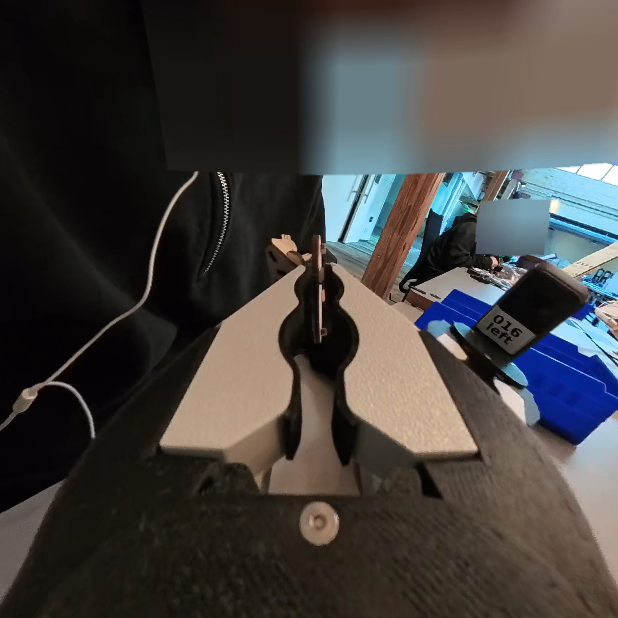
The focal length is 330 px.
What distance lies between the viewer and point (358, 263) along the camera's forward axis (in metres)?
4.546

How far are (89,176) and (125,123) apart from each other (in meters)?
0.037

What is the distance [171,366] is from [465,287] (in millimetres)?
1376

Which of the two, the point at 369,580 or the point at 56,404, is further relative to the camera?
the point at 56,404

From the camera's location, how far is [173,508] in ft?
0.177

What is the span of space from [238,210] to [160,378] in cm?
24.2

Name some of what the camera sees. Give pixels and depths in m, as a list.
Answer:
- disc [318, 309]: 0.144 m

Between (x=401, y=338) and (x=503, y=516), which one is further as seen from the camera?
(x=401, y=338)

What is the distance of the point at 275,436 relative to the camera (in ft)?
0.231

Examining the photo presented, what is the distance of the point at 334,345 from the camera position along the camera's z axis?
15.45 inches

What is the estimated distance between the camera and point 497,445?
0.212 feet

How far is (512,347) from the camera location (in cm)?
28.1

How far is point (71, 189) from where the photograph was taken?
7.24 inches

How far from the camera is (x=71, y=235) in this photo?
7.49 inches

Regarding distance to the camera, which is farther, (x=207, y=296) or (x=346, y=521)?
(x=207, y=296)

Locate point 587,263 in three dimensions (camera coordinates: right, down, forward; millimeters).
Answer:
(1842, -308, 2100)

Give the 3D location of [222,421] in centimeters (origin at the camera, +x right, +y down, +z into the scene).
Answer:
(-1.8, 2.3, 7.1)

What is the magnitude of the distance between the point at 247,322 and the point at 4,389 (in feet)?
0.593
